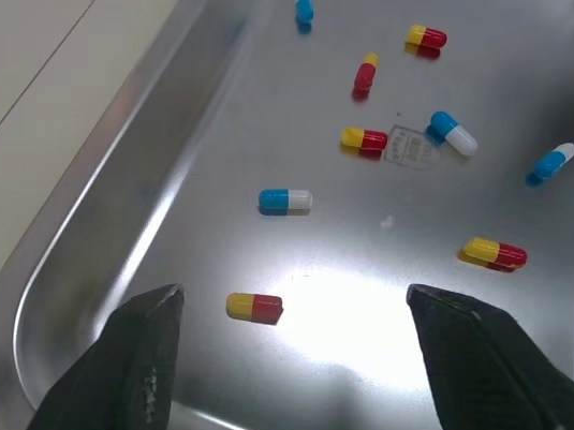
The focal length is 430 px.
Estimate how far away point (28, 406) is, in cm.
11.2
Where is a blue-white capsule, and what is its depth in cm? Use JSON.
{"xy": [552, 163], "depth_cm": 16.2}
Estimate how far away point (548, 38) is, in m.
0.201
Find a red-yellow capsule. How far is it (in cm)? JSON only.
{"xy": [244, 306], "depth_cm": 14.2}
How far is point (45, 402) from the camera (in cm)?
6.4
